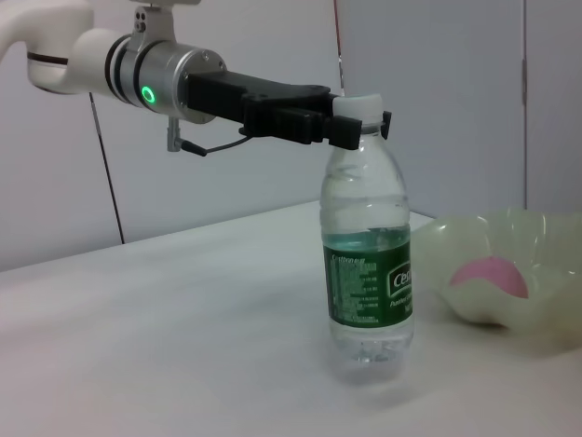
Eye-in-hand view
Q: Please compare the pink peach at x=491, y=278 and the point at x=347, y=54 and say which is nearer to the camera.
A: the pink peach at x=491, y=278
Q: I'd like to know how much farther the point at x=95, y=151 is than the point at x=460, y=91 from where the camera is. Give it in centimeters.
A: roughly 13.5 centimetres
Q: How far away does the point at x=375, y=91 sit from the point where this was shot? Give it in centimeters.
A: roughly 87.1 centimetres
Q: Depth ordering question: the point at x=436, y=384 in front of the point at x=461, y=279 relative to the camera?
A: yes
Q: Estimate how far from the lens the point at x=255, y=375 is. Give it in centimeters.
A: roughly 45.6 centimetres
Q: So how far is the point at x=95, y=151 from the pink peach at x=491, y=278? Give it in centimeters.
A: roughly 59.6 centimetres
